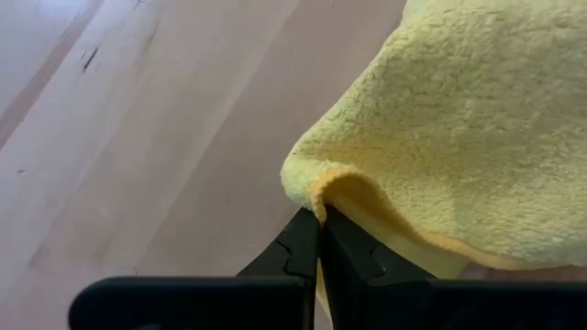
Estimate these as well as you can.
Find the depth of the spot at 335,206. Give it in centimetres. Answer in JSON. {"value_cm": 10.3}
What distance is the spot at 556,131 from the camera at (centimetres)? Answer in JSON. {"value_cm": 11.4}
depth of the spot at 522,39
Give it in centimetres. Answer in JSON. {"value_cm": 11.1}
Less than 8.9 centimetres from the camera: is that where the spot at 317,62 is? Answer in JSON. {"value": false}
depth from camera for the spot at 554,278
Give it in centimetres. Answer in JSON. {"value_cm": 12.0}
